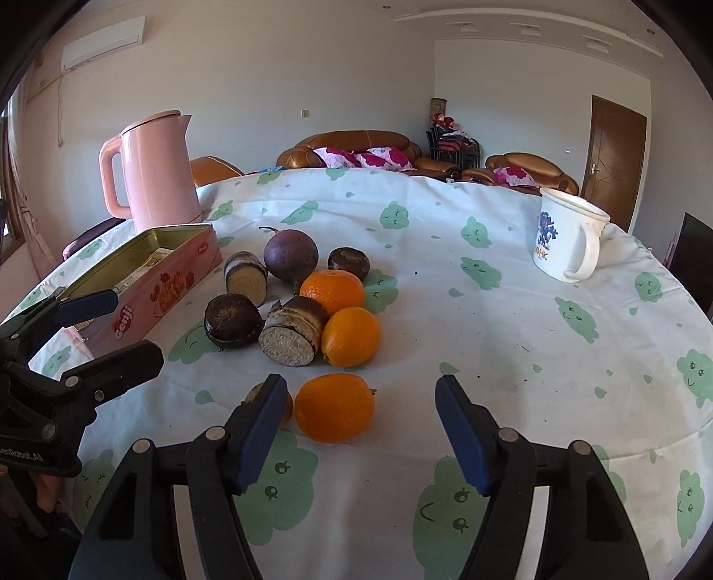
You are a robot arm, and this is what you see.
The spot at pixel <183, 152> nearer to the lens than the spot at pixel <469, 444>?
No
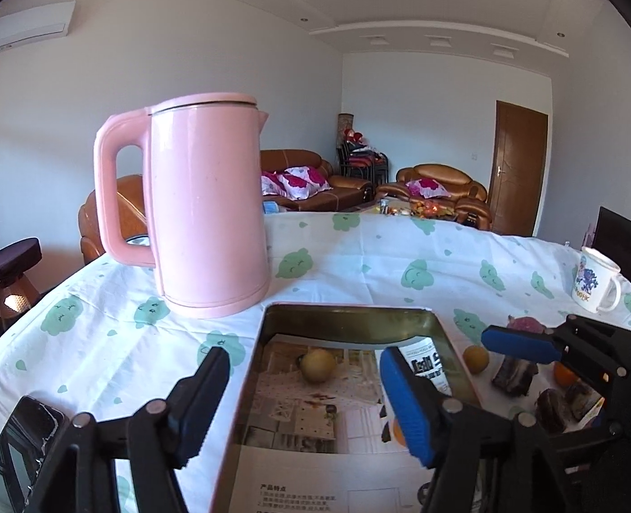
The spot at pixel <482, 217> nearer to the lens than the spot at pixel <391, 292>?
No
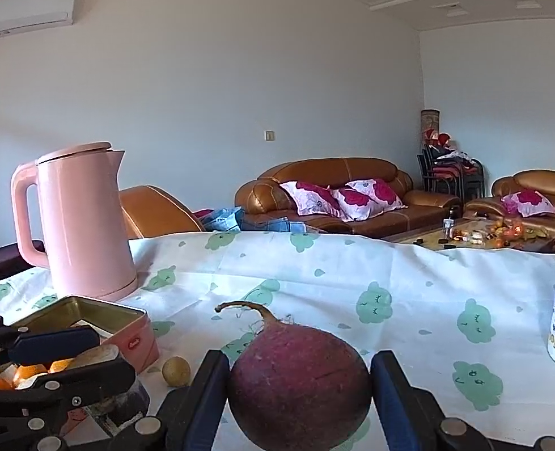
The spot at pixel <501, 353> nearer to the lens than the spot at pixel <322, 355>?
No
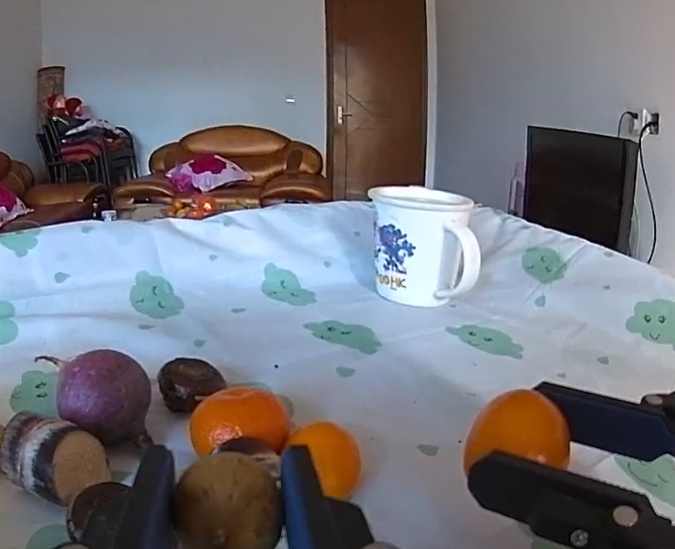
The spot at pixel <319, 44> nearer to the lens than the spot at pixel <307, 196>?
No
